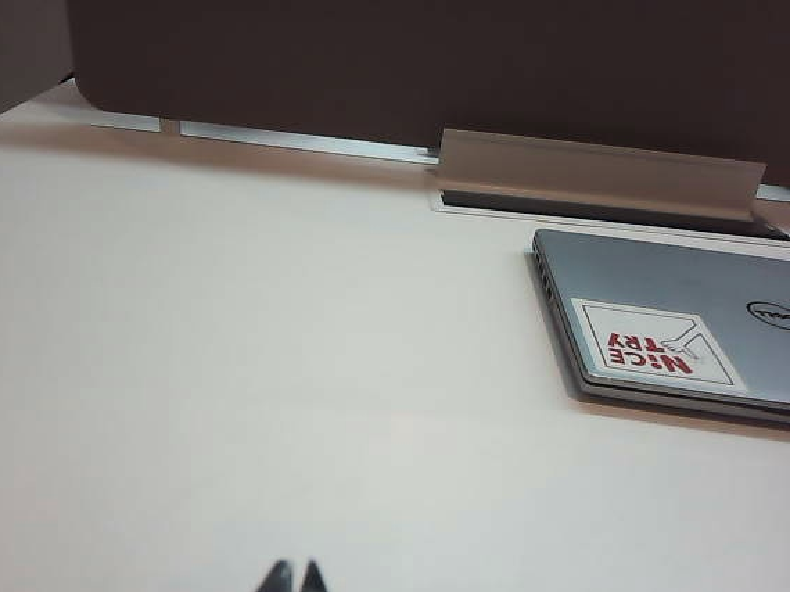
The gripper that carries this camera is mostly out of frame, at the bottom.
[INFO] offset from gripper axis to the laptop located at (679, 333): Right: 225 mm, down: 129 mm.
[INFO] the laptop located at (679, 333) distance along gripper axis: 314 mm.
